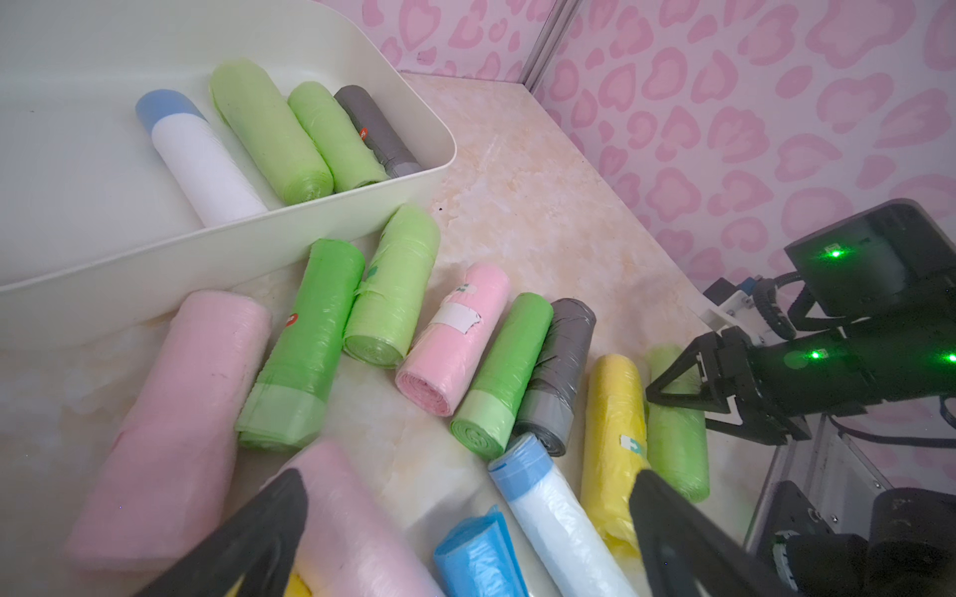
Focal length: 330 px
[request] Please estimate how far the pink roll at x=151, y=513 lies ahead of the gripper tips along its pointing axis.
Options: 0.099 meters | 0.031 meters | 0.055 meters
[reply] 0.031 meters
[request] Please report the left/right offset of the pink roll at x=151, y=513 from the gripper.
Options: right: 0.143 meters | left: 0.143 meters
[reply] left: 0.143 meters
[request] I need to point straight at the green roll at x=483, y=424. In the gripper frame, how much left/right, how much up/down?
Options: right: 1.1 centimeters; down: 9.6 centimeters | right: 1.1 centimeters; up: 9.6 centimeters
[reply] right: 1.1 centimeters; down: 9.6 centimeters
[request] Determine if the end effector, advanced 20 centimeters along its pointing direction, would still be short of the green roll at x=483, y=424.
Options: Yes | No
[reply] No
